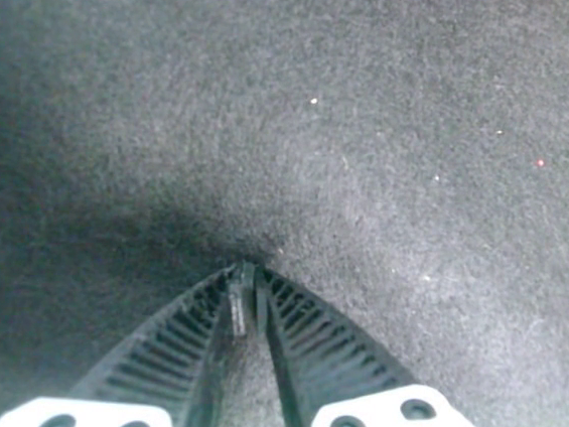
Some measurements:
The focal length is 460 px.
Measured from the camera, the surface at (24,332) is 11.6 centimeters away.
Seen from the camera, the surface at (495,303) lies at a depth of 14.2 centimeters.
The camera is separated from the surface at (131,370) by 9.7 centimeters.
